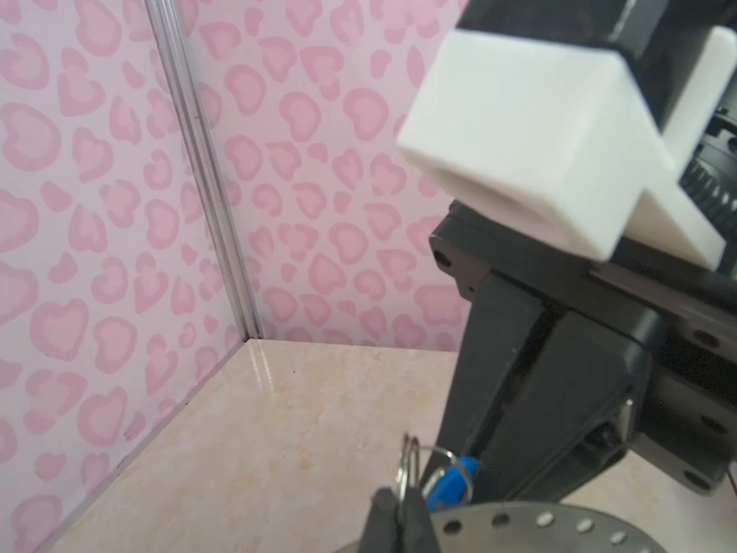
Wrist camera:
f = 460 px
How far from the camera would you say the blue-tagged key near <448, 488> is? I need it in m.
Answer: Around 0.116 meters.
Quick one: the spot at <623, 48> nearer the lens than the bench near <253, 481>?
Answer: Yes.
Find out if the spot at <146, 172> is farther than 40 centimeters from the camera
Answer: Yes.
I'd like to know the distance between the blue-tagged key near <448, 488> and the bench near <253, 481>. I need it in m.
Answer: Around 0.521 meters.
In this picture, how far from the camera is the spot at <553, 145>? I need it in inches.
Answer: Around 2.3 inches.
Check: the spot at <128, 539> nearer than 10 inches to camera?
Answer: No.
